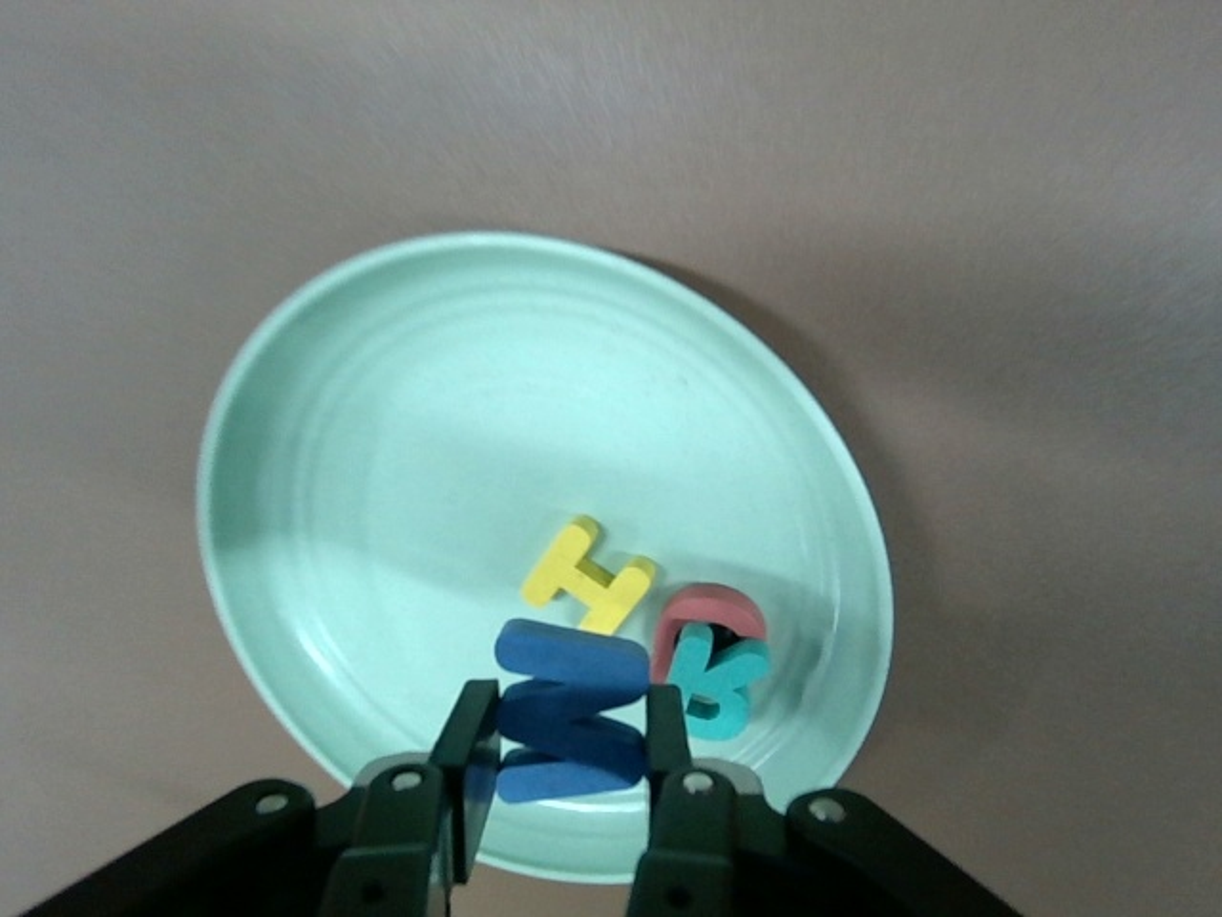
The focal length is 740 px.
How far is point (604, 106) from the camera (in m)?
0.181
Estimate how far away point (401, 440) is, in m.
0.222
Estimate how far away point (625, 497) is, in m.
0.211
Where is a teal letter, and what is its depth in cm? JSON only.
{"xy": [720, 684], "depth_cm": 20.6}
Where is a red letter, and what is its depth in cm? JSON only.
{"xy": [705, 612], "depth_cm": 20.8}
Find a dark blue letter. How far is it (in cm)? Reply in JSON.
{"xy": [569, 705], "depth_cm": 14.9}
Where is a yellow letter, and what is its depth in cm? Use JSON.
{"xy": [589, 575], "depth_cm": 21.2}
